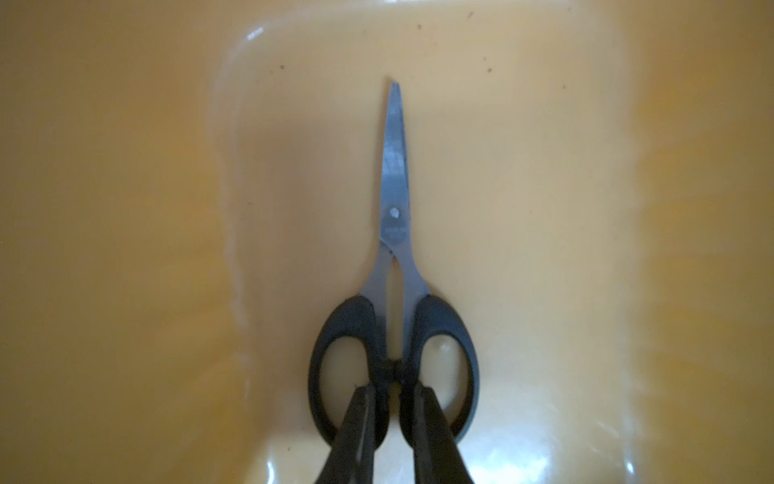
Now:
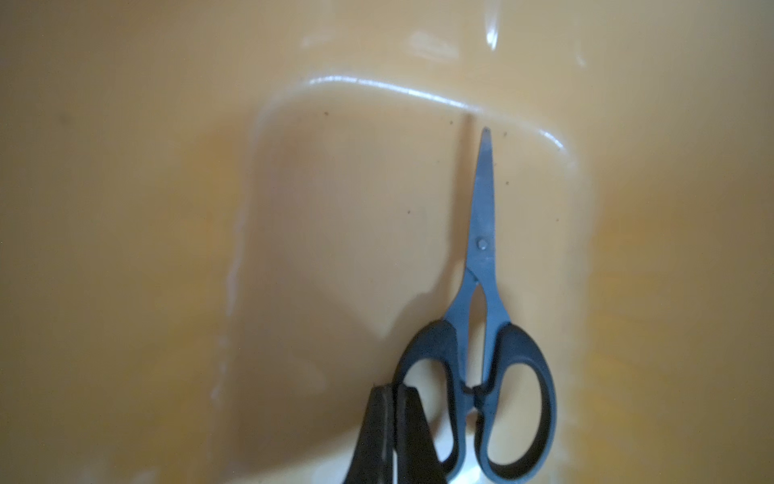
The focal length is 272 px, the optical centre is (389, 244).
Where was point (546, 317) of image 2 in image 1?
[614, 280]
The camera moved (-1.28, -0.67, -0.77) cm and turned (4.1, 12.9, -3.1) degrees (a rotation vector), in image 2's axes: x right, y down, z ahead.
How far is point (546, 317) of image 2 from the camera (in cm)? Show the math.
Match in image 1: (614, 280)
Lens distortion: small
With the camera's turn undone = (614, 280) rotated by (-4.1, -12.9, 3.1) degrees = (525, 303)
Disparity in x = 525 - 546 = -21 px
Pixels from centre = 525 - 389 = 136 px
Depth = (focal length * move right - pixels from centre * move ahead) / disparity = (272 * (-1.28) - 136 * (-0.77)) / (-21) = (-348.16 - (-104.72)) / (-21) = -243.44 / (-21) = 11.6 cm
